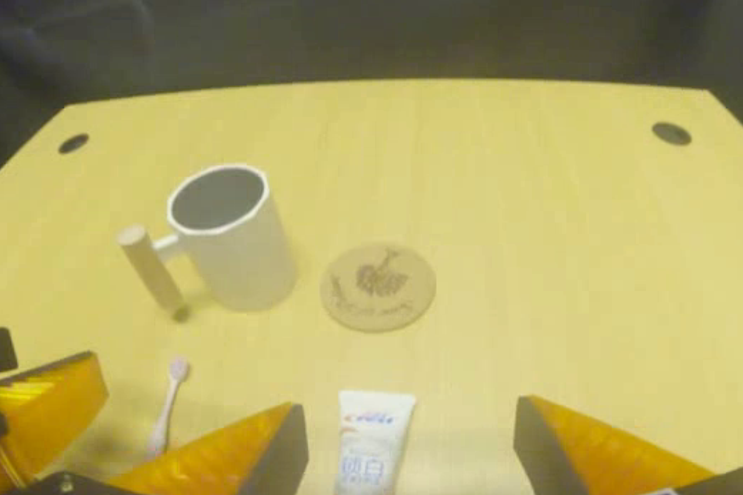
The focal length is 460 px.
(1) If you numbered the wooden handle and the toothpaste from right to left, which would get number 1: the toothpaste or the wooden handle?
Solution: The toothpaste
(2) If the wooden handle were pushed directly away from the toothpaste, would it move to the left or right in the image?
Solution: Left
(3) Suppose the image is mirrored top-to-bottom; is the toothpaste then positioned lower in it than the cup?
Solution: No
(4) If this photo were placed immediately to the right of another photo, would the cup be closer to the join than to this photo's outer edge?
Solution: Yes
